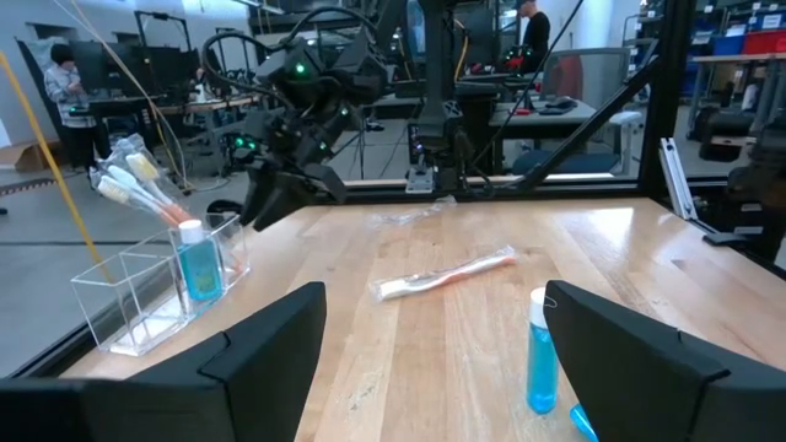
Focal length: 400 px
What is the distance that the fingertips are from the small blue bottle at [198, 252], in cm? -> 39.1 cm
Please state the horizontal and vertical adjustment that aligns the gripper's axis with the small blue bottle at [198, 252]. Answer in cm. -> left 22.6 cm, then down 11.9 cm
